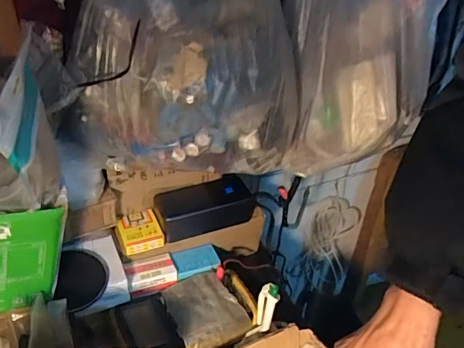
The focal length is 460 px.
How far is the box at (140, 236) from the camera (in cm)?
63.2
